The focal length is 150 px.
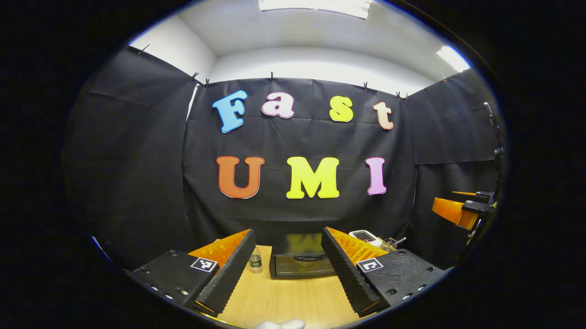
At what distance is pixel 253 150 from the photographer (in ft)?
2.856

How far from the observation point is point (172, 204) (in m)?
0.634

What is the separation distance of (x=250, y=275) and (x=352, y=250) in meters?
0.628

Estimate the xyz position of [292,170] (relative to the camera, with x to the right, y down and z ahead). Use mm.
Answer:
(10, 16, 878)

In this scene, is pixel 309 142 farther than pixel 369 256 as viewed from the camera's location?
Yes

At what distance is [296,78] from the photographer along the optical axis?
3.028ft

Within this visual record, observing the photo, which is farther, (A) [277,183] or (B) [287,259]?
(A) [277,183]

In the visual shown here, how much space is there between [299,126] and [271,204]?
579 millimetres

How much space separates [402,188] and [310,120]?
0.827 m

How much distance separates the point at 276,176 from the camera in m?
0.869

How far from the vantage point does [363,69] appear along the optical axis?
0.944 metres

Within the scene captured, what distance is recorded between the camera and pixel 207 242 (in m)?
0.793

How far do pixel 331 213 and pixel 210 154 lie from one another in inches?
34.78

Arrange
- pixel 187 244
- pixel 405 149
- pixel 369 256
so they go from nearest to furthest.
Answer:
pixel 369 256
pixel 187 244
pixel 405 149

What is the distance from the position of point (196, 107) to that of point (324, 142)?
956mm

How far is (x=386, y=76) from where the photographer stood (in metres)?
0.913

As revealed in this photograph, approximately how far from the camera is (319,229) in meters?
0.844

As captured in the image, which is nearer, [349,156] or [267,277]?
[267,277]

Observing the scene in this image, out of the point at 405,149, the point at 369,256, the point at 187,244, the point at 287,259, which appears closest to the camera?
the point at 369,256

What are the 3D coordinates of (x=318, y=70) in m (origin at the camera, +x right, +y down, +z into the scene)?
(0.242, -0.964, 0.990)

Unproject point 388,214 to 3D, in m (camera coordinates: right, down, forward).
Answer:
(0.679, 0.372, 0.800)

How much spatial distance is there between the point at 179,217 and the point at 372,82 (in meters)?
1.897

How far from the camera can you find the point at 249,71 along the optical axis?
980 millimetres
